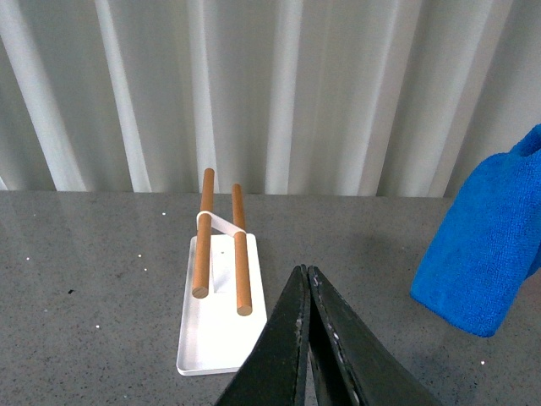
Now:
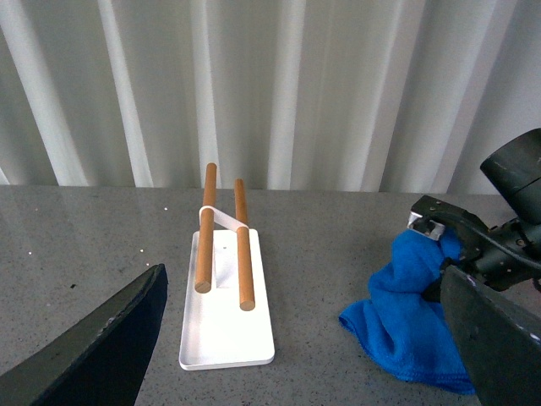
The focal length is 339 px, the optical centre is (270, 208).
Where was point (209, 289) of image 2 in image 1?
[206, 294]
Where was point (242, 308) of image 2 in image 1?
[239, 313]
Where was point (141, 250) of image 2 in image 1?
[139, 255]
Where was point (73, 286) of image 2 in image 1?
[70, 291]
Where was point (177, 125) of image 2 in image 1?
[175, 130]
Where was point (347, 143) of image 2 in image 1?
[344, 147]
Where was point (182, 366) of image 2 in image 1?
[179, 372]
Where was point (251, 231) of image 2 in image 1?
[248, 236]
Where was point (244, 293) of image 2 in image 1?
[242, 297]
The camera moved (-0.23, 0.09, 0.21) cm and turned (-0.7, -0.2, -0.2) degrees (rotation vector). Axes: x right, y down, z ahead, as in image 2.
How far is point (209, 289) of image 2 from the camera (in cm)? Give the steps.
In image 1: (206, 294)
Lens distortion: small
With the camera's turn undone = (206, 294) rotated by (0.7, 0.2, 0.2) degrees = (207, 289)
Shift in x = 207 - 209 = -2 px, too small to triangulate
Depth ≈ 29.9 cm
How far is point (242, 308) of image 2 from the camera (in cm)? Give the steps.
In image 1: (239, 313)
Lens distortion: small
With the camera's turn undone = (239, 313) rotated by (0.7, 0.2, 0.2) degrees = (240, 308)
Shift in x = 240 - 242 = -2 px, too small to triangulate
Depth ≈ 31.8 cm
